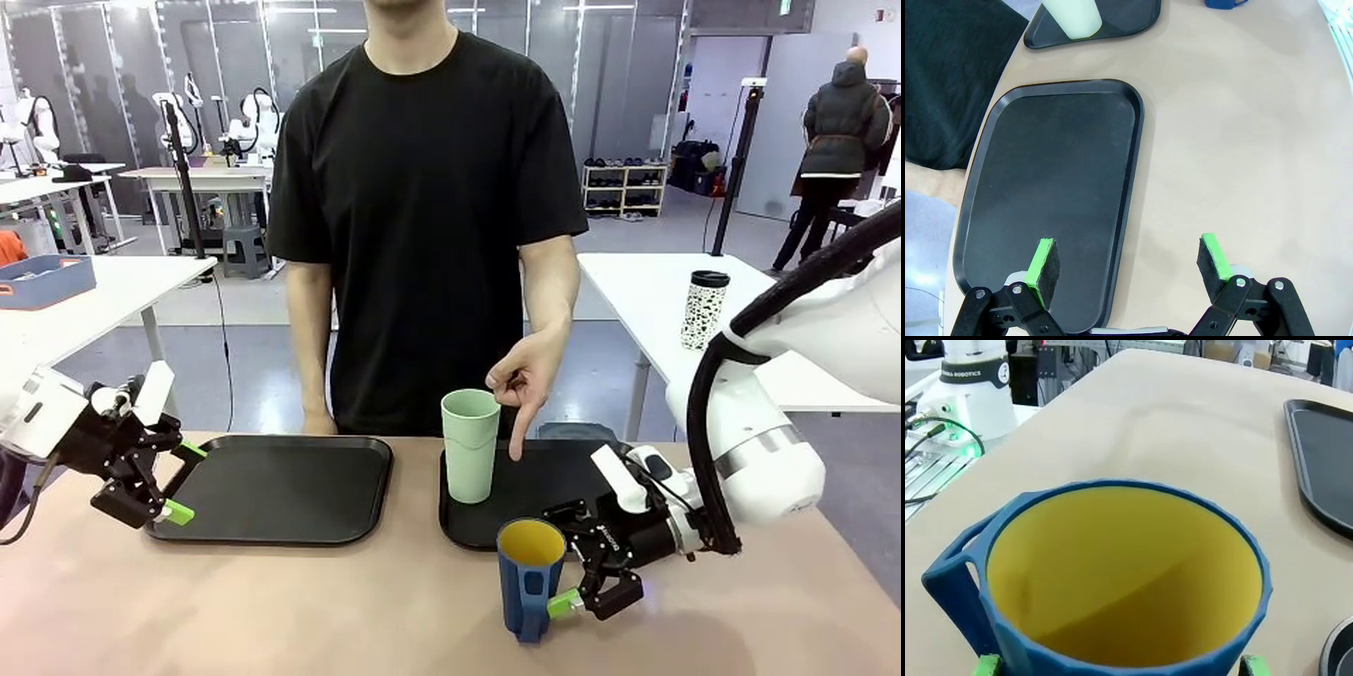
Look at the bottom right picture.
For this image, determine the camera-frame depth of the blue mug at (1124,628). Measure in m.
~0.170 m
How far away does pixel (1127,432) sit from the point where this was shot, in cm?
~45.5 cm
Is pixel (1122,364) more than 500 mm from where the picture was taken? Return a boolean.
true
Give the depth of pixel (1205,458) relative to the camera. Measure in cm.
~41.9 cm
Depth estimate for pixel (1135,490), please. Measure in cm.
~13.9 cm
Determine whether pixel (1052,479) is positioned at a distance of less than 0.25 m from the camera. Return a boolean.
false
